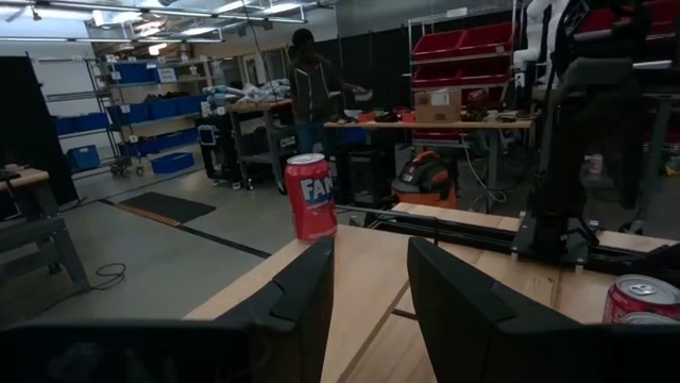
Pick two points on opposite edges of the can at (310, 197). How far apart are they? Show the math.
Physical size ~ 6.0 cm
Opposite edges: (290, 201), (332, 193)
Size in pixels = sqrt((332 - 290)**2 + (201 - 193)**2) = 43 px
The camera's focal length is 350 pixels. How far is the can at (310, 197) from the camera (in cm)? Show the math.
Depth = focal length * physical size / size in pixels = 350 * 6.0 / 43 = 48.8 cm
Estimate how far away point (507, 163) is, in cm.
359.3
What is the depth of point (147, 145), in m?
5.151
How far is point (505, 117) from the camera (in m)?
2.684
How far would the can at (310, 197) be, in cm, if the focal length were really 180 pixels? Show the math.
Depth = focal length * physical size / size in pixels = 180 * 6.0 / 43 = 25.1 cm
